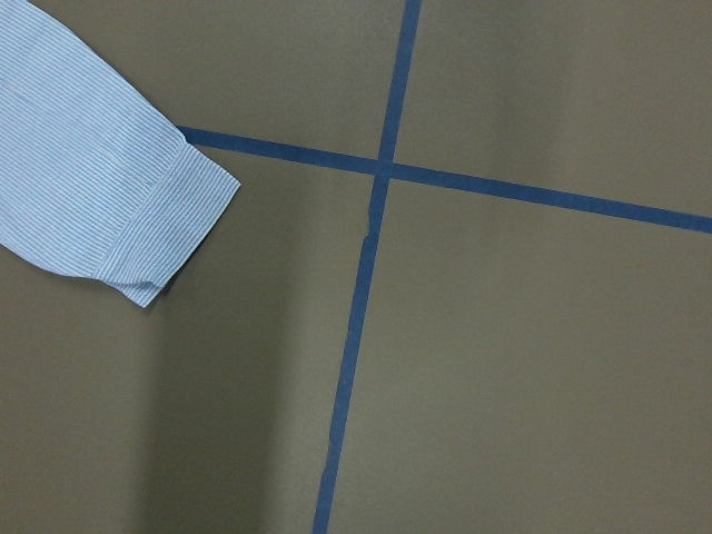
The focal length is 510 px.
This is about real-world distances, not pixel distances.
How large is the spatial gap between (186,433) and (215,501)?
50 millimetres

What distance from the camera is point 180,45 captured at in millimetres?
330

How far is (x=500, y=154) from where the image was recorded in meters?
0.331

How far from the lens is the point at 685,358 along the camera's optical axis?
0.339 m

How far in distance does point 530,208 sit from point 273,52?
0.193 m

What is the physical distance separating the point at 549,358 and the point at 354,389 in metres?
0.130

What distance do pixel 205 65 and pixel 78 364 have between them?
214 millimetres

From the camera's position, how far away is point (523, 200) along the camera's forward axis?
0.333m

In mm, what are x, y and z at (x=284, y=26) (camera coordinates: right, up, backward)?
(-47, 153, -328)

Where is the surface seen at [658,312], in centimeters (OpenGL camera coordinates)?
(19.7, -3.1, -33.7)

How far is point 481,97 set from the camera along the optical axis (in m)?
0.329

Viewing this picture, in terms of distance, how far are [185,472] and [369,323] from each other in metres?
0.160

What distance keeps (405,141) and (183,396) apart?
0.223m

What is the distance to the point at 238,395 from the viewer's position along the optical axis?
342mm

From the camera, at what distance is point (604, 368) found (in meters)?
0.339

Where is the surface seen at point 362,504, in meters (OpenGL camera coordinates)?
(0.003, -0.161, -0.345)

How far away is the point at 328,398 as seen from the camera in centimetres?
34.1

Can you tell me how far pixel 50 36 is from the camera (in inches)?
12.94
